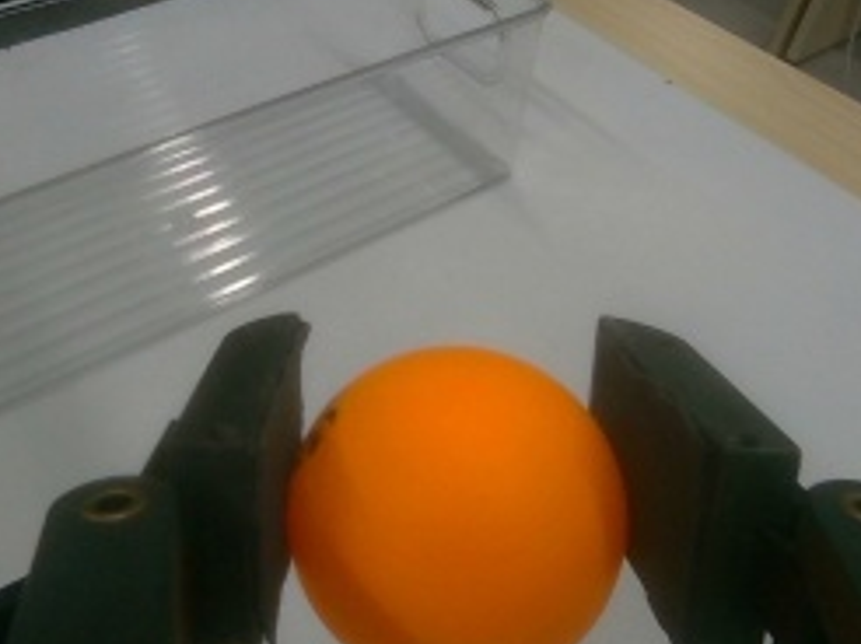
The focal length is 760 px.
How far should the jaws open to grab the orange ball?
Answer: Roughly 3.7 centimeters.
